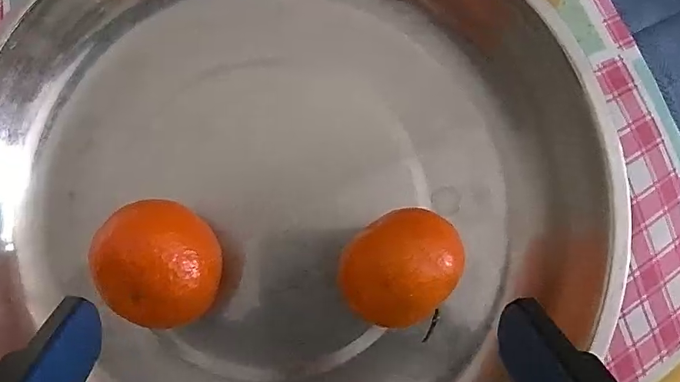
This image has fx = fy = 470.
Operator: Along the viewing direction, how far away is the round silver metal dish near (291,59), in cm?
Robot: Approx. 16.9 centimeters.
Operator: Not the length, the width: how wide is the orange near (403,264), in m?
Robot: Approx. 0.036 meters.
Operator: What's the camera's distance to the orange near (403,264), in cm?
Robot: Approx. 12.0 centimeters.
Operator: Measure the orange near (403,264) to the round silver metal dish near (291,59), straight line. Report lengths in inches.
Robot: Approx. 3.4 inches.
